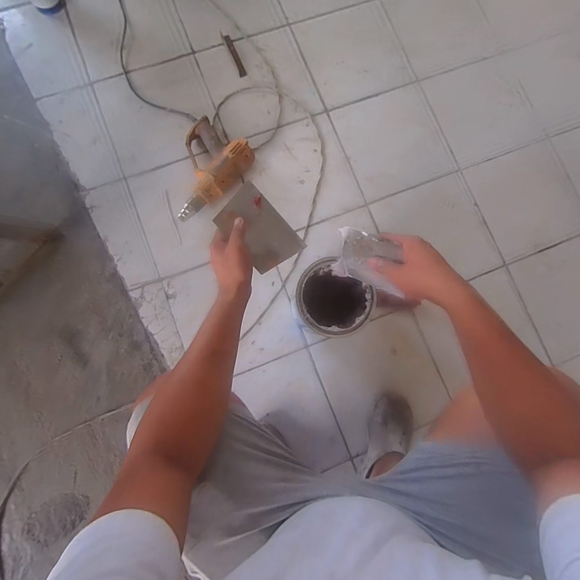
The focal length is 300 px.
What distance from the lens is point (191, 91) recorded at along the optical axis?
2.896 ft

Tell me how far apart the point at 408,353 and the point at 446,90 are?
81.6cm

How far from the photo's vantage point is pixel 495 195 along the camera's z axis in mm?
910

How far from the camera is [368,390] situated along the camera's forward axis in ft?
2.777

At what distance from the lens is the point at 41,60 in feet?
2.934

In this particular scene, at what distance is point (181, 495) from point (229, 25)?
1181 millimetres

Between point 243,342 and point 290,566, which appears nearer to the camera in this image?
point 290,566

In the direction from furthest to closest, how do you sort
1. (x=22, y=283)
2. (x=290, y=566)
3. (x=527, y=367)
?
(x=22, y=283)
(x=527, y=367)
(x=290, y=566)

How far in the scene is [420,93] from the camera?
924 mm

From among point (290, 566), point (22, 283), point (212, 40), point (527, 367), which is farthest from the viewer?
point (212, 40)

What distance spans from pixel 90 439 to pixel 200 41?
1.158m

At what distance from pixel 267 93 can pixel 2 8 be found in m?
0.846

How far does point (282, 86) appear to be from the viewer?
90.1 centimetres

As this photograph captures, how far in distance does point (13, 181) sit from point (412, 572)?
1.180 meters

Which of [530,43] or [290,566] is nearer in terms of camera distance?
[290,566]

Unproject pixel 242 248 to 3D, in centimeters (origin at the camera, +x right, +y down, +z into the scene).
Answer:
(-6.9, -6.0, 43.9)

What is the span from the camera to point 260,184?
2.772 ft

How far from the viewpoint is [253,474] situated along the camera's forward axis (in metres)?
0.423

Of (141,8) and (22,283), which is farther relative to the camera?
(141,8)

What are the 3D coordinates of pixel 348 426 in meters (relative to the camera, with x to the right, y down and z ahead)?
(0.156, 0.361, 0.808)

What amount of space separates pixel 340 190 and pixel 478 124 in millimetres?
493

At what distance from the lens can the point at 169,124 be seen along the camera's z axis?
0.856m

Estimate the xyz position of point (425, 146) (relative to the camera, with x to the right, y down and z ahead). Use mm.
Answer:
(407, -433, 904)
